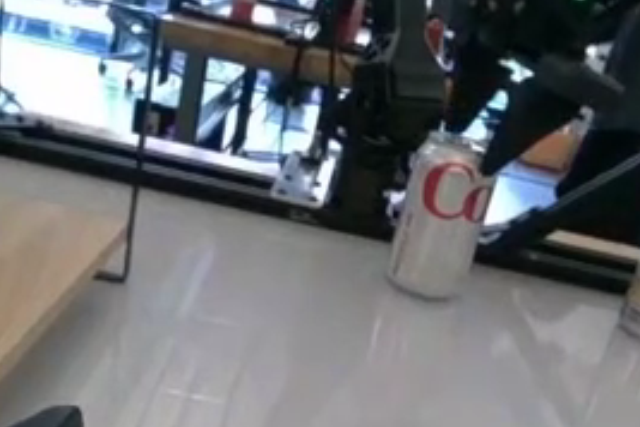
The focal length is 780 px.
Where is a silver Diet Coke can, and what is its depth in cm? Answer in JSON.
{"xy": [447, 202], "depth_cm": 58.9}
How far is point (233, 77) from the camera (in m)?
2.372
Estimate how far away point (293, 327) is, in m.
0.540
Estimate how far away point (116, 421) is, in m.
0.405
